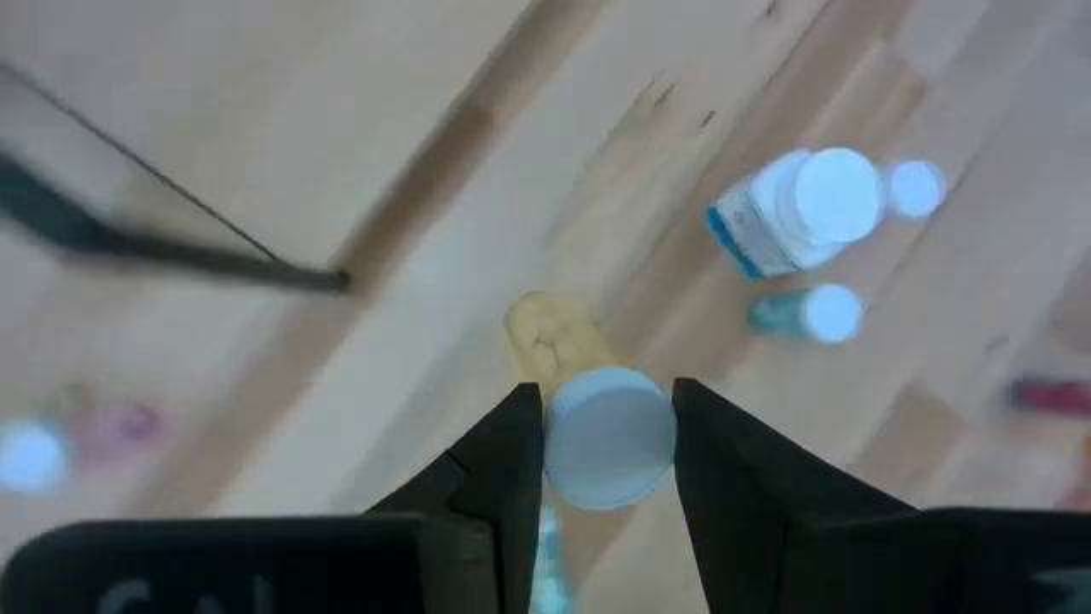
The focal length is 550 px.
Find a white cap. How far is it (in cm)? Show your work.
Position in the image: (611, 427)
Endpoints: (610, 367), (610, 509)
Span in the image = 509 − 367 = 142 px
Actual span ≈ 2.7 cm
Distance from the camera = focal length × actual span / span in the image = 550 × 2.7 / 142 = 10.5 cm
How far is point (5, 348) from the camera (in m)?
0.263
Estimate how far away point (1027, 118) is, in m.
0.327
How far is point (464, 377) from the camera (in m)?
0.287
